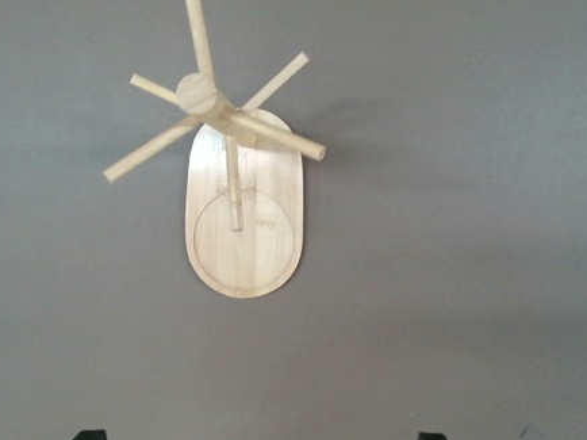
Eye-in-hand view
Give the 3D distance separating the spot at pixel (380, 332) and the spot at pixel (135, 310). roughly 30.0cm
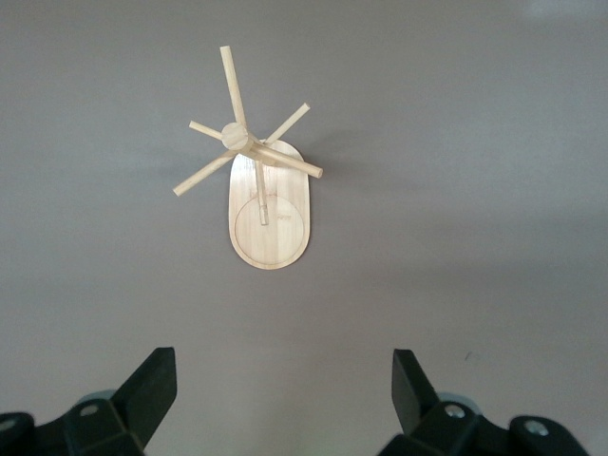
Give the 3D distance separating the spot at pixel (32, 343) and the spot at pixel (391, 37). roughly 82.7cm
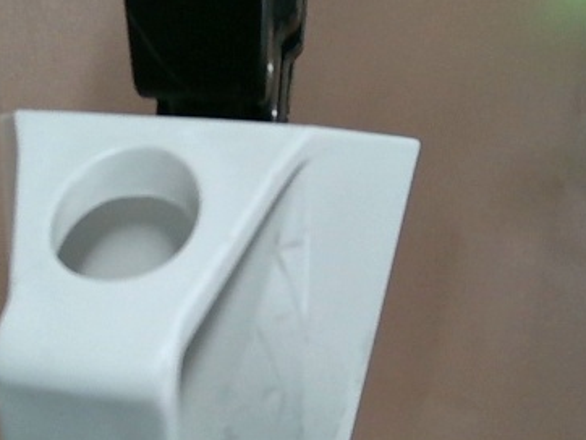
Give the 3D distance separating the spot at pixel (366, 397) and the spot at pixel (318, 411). roughly 47.1cm
